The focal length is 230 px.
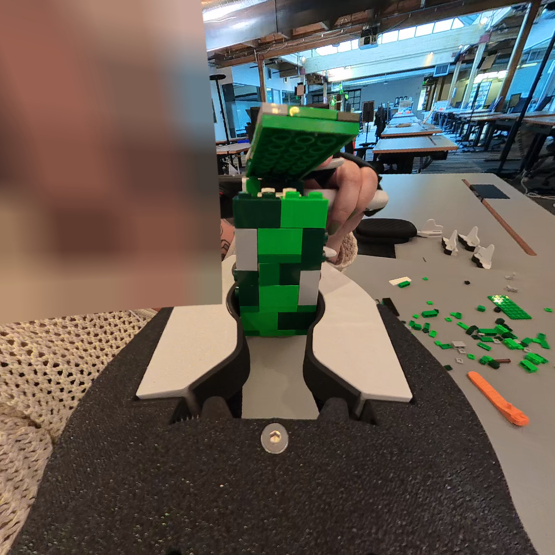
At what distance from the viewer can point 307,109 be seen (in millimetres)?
69

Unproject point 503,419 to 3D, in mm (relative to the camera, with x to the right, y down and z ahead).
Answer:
(281, 176, 289)

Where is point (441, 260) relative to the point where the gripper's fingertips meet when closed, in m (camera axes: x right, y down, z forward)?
(0.452, -0.036, 0.498)

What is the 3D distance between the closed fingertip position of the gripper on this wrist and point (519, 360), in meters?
0.439

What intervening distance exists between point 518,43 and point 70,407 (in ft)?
27.812

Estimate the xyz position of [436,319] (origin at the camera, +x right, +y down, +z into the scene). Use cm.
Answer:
(29.5, 7.9, 43.2)

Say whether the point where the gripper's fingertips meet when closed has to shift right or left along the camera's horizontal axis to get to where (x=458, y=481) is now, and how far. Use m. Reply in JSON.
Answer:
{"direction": "right", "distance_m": 0.036}

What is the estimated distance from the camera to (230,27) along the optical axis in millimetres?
4126

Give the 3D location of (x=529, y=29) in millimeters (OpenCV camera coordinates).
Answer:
(5029, -4954, 4654)

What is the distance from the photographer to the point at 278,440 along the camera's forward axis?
0.052 metres

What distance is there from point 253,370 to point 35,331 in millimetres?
265

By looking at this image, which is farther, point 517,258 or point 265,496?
point 517,258

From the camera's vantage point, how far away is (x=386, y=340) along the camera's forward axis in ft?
0.253

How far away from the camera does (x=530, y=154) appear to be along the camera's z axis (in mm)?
3587

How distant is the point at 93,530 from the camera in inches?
1.49

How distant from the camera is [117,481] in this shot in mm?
43

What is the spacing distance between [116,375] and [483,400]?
1.388 ft

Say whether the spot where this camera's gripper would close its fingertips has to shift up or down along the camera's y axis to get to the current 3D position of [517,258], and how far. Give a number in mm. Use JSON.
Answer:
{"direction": "up", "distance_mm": 41}

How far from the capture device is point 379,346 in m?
0.075

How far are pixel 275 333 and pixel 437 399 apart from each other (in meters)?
0.061

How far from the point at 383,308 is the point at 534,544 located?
0.315m

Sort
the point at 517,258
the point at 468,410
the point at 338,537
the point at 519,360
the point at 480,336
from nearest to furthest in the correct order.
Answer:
the point at 338,537, the point at 468,410, the point at 519,360, the point at 480,336, the point at 517,258

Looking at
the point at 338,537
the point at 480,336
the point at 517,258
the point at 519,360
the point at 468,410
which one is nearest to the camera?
the point at 338,537

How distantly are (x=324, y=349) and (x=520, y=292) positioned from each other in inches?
24.53

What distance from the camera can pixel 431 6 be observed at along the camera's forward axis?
466.0cm

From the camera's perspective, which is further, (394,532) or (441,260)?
(441,260)

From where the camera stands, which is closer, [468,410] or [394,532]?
[394,532]
